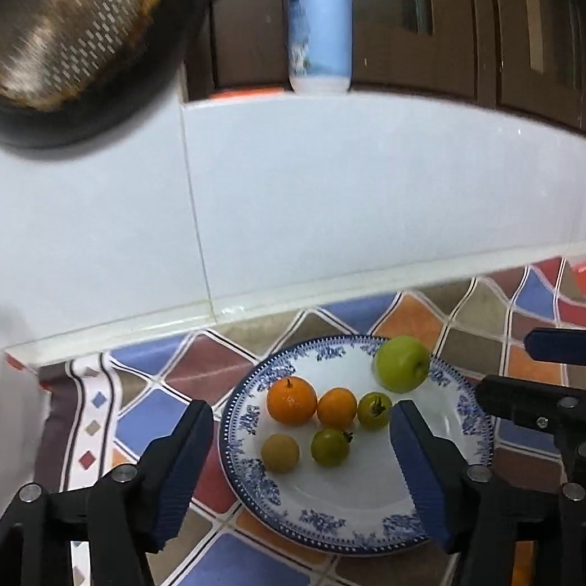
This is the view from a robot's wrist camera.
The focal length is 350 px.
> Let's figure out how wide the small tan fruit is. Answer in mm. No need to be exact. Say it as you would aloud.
Twenty-eight millimetres
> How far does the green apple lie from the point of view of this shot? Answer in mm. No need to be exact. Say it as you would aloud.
Two hundred seventy-seven millimetres
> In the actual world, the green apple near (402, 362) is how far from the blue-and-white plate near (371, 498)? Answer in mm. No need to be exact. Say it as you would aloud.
One hundred fourteen millimetres
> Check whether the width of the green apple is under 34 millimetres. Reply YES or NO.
NO
